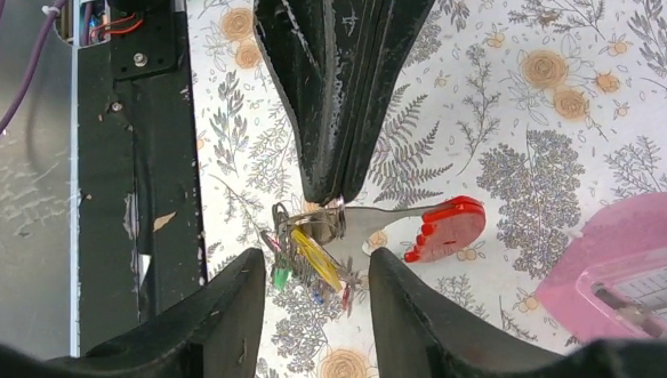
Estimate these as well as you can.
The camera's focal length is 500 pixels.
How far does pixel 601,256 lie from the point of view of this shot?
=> The depth is 33.9 cm.
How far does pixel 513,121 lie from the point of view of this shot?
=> The depth is 45.1 cm.
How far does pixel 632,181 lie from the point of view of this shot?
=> The depth is 42.4 cm.
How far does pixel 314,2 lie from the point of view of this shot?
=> The depth is 16.1 cm.
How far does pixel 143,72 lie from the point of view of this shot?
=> The depth is 50.3 cm.
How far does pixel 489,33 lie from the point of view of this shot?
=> The depth is 47.9 cm.
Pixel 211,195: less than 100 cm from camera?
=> Yes.
